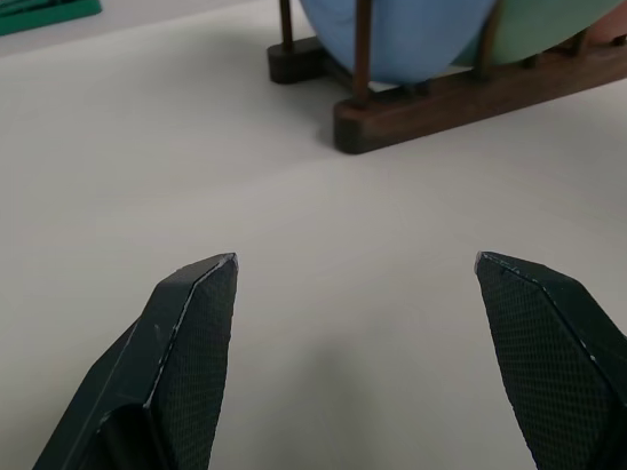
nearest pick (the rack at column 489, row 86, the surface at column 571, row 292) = the surface at column 571, row 292
